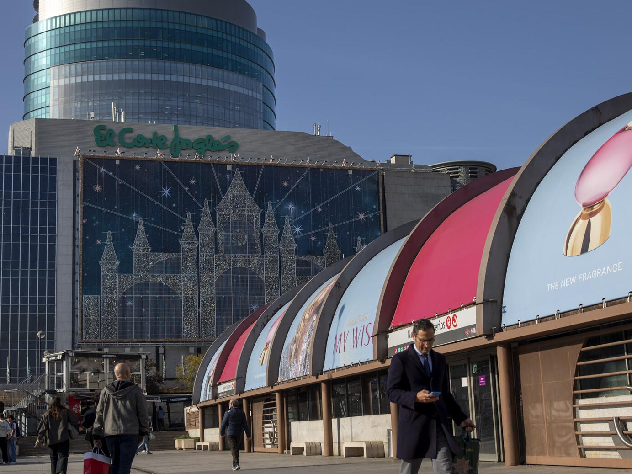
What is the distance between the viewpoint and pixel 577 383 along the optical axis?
15103 millimetres

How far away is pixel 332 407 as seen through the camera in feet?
88.3

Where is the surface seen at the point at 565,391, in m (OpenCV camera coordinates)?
(4.50, 2.80, 15.40)

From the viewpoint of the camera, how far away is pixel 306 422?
95.1ft

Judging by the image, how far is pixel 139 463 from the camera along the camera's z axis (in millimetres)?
26562

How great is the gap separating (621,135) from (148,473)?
1274 centimetres

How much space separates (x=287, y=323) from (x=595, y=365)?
61.1 ft

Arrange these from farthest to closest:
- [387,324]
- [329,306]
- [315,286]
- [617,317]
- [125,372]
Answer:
[315,286] → [329,306] → [387,324] → [617,317] → [125,372]

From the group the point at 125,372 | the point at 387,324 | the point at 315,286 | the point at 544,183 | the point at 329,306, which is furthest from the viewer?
the point at 315,286

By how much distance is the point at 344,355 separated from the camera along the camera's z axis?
24.9 meters

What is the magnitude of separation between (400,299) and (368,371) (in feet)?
8.99

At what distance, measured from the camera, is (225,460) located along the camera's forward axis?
87.6 feet

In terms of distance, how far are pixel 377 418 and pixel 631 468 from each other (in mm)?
10109

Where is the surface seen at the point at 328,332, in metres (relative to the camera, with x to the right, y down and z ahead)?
(0.39, 3.04, 27.17)

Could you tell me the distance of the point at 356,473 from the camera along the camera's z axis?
1616cm

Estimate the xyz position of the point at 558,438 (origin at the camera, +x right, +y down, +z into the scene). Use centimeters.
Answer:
(444, 368, 1556)

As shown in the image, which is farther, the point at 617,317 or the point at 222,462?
the point at 222,462

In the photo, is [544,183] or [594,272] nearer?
[594,272]

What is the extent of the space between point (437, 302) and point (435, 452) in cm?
1239

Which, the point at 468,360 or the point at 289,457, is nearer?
the point at 468,360

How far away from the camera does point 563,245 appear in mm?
15649

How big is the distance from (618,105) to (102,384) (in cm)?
3845

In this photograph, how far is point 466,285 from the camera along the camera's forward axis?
60.6 feet
